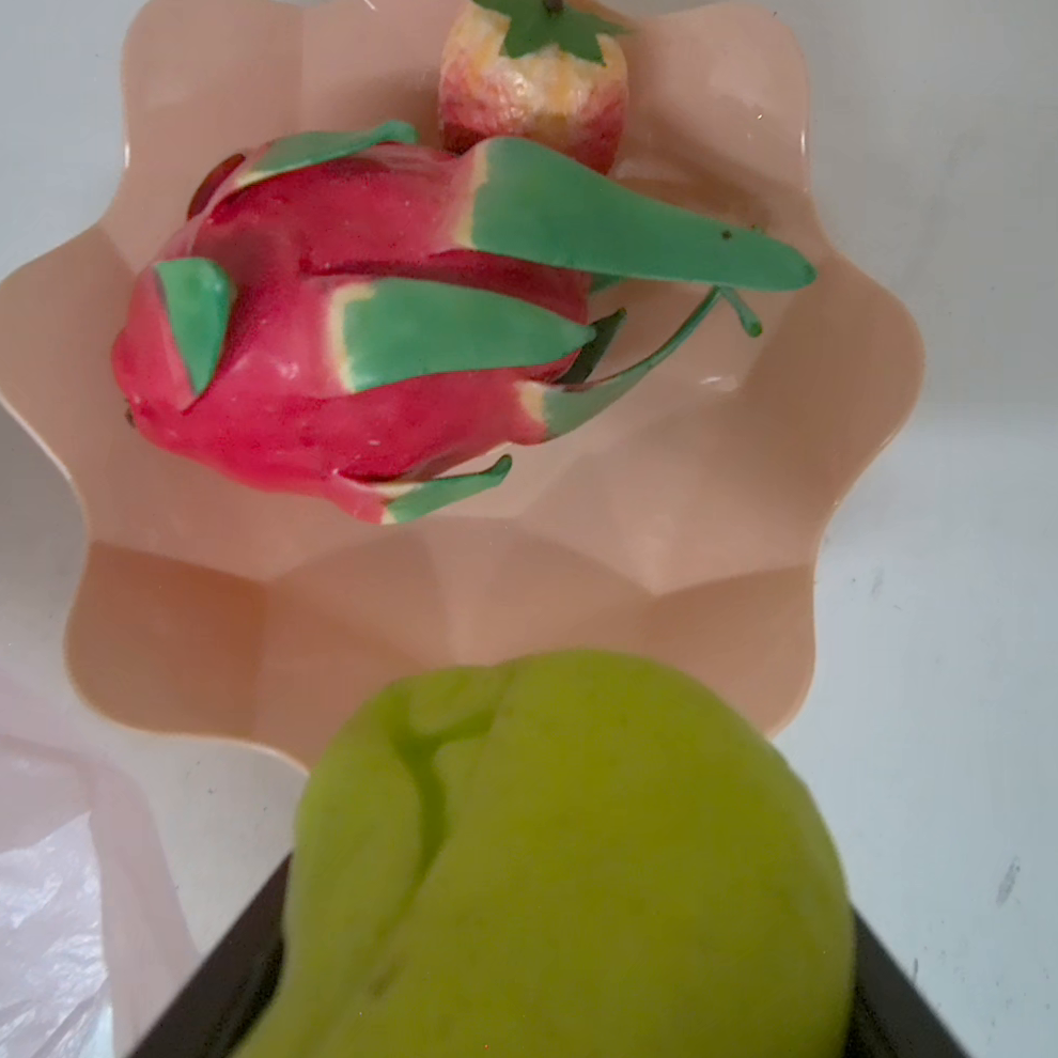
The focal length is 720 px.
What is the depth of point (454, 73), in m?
0.199
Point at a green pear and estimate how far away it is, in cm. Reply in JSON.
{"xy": [456, 992], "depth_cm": 5.6}
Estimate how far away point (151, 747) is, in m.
0.248
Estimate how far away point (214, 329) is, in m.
0.155
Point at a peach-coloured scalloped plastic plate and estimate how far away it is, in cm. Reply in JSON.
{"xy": [250, 609], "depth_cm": 22.1}
